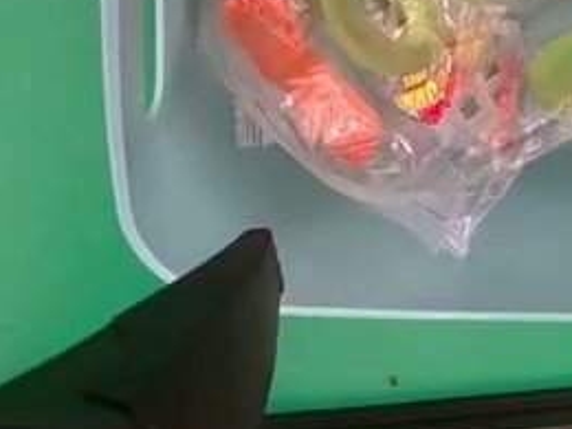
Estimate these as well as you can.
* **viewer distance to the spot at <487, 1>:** 0.139 m.
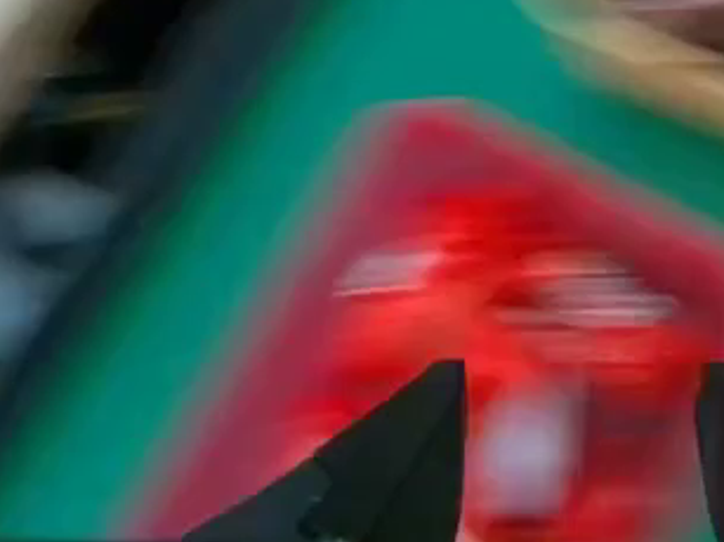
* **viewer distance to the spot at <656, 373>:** 0.224 m.
